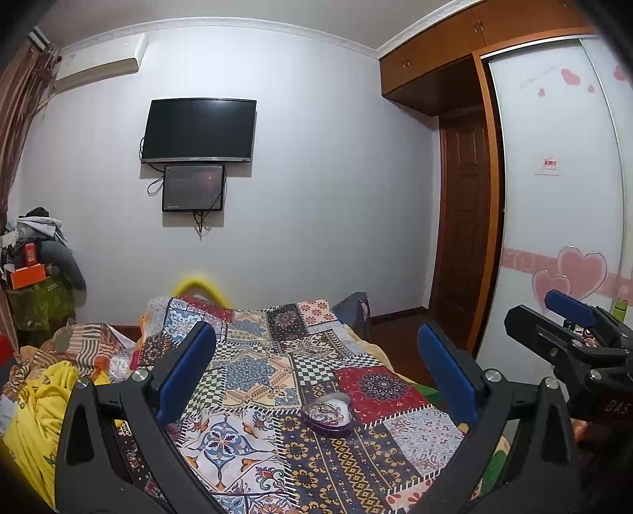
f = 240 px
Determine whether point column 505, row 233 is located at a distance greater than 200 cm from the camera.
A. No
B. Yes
A
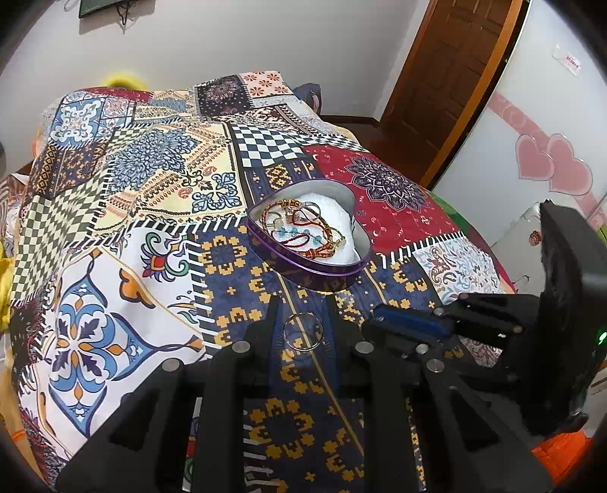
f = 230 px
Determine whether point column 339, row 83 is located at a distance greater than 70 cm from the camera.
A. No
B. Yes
B
